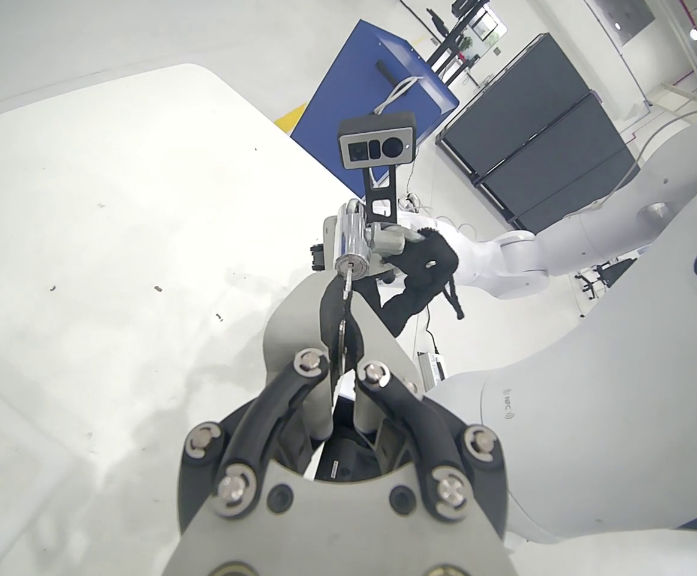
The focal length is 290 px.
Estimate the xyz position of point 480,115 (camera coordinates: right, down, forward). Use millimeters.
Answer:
(1515, -1981, 3288)

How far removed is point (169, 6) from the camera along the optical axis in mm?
1802

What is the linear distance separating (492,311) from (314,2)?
438.1 cm

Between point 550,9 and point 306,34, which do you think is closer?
point 306,34

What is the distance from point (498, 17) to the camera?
4.29 m

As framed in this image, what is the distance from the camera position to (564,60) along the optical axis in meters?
2.69

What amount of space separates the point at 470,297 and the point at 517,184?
82.45 inches

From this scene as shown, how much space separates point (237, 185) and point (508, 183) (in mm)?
3951

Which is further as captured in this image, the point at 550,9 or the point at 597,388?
the point at 550,9

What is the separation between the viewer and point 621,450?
23.3 centimetres

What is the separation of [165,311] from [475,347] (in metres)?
2.14

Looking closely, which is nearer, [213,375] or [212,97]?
[213,375]

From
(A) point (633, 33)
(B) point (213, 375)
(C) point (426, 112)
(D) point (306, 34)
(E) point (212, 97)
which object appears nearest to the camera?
(B) point (213, 375)

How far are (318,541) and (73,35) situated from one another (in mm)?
2187

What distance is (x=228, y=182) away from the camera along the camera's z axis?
1.682ft

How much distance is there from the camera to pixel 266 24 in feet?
8.24

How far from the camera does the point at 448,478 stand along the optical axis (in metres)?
0.06

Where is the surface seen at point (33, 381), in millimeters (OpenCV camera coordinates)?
(-293, 86, 238)

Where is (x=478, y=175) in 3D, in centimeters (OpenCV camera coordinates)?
(166.5, -143.1, 367.2)

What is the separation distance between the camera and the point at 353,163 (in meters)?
0.26

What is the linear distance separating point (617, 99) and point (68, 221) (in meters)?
7.20

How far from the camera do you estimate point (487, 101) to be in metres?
3.18

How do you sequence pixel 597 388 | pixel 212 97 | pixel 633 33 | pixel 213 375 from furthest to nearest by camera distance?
pixel 633 33, pixel 212 97, pixel 213 375, pixel 597 388
